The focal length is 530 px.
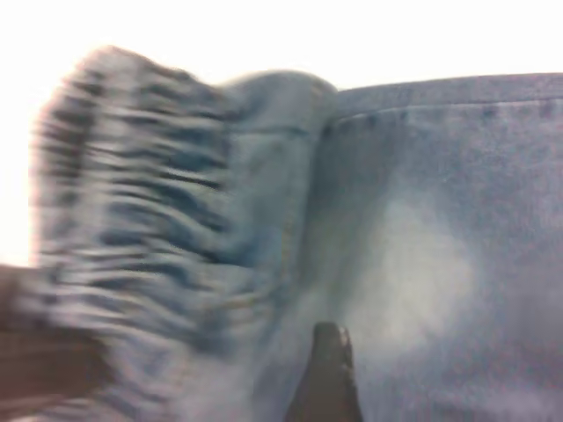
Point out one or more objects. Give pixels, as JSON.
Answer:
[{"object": "leg", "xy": [439, 264]}]

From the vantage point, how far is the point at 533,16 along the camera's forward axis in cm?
29.0

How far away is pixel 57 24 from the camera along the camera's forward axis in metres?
0.550

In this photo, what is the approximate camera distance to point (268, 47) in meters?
0.389

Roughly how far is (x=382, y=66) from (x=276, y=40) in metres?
0.089

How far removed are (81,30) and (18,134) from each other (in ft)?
0.416

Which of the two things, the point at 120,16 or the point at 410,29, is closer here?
the point at 410,29

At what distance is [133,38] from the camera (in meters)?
0.479

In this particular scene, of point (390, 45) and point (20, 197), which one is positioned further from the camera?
point (20, 197)

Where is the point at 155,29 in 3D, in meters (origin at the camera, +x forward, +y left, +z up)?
(0.464, 0.105, 0.161)

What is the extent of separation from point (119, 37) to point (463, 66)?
1.047 ft

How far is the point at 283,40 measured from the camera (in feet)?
1.257

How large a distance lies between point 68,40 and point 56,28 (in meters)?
0.027

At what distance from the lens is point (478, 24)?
30.6cm

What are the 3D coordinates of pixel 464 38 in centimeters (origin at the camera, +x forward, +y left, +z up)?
(30.9, -10.7, 10.2)

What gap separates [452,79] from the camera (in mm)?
306

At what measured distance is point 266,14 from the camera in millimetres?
394

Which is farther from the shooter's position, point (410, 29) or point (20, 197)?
point (20, 197)
